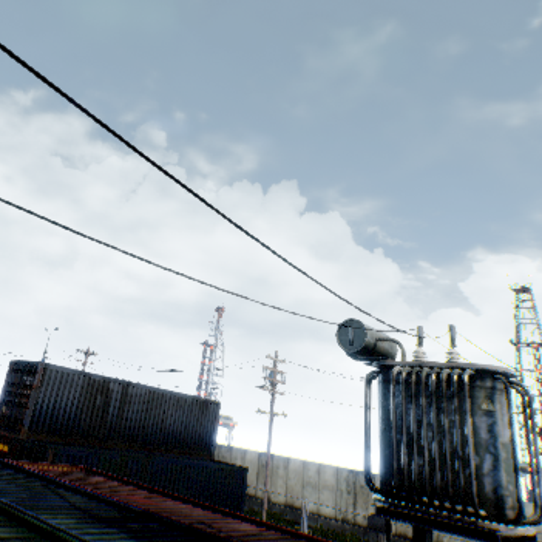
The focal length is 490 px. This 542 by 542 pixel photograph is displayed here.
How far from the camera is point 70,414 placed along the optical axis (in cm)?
2202

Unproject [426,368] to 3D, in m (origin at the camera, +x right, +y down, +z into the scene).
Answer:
(3.20, 1.95, 11.67)

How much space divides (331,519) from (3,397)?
21.7 m

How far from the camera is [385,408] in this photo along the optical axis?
12268 mm

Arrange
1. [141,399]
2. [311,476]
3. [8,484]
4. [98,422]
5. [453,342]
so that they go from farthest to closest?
[311,476] → [141,399] → [98,422] → [453,342] → [8,484]

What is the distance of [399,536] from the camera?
3173 centimetres

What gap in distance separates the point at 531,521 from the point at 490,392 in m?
2.20

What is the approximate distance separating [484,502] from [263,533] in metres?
4.16

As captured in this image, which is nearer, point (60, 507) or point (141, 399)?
point (60, 507)

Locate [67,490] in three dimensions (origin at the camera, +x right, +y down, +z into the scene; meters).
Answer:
(-4.33, 4.52, 10.63)

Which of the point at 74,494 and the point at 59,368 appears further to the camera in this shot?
the point at 59,368

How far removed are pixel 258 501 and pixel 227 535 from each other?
29.7 metres

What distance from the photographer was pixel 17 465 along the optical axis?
1195 cm

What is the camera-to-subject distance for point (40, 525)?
683 centimetres

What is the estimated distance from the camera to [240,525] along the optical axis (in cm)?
1062

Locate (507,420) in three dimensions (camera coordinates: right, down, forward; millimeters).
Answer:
(4517, 2809, 11203)

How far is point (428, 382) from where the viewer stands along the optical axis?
38.9 ft

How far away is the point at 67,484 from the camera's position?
10689 millimetres

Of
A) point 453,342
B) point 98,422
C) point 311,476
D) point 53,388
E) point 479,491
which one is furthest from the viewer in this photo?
point 311,476

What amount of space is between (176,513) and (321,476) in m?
26.4

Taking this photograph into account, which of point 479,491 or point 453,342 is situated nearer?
point 479,491

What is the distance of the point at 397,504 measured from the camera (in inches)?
450

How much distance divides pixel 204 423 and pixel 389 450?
1890 cm
